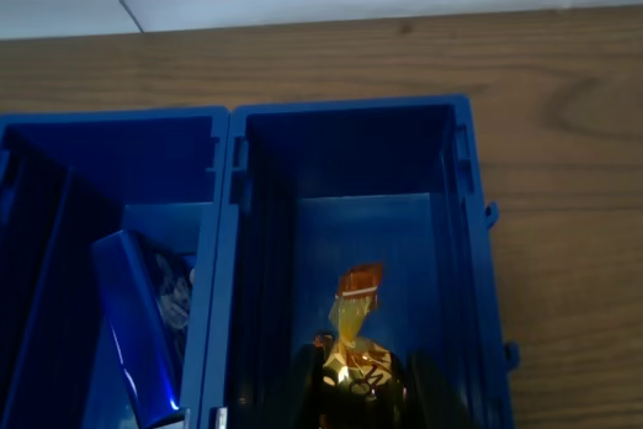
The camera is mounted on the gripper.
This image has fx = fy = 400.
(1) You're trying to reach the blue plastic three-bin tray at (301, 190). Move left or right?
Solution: left
